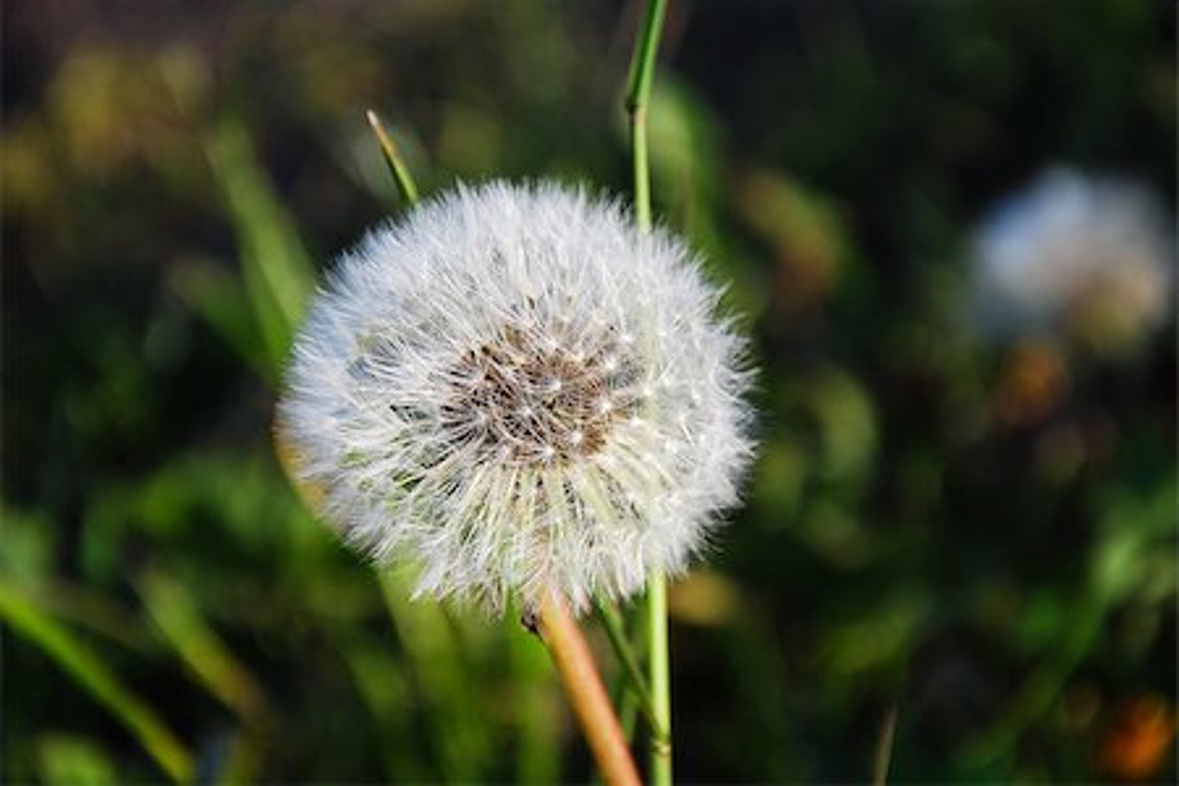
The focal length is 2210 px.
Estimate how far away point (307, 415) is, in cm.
20.9
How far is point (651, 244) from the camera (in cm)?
21.3
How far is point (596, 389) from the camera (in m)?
0.212
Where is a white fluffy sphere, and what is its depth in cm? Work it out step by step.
Location: (517, 399)
Endpoints: (292, 362), (748, 441)
Span in pixels = sqrt((748 - 292)^2 + (441 - 362)^2) = 463 px
Actual span ≈ 4.4 cm
Distance from the camera = focal length * actual span / span in pixels = 2210 * 4.4 / 463 = 21.0 cm
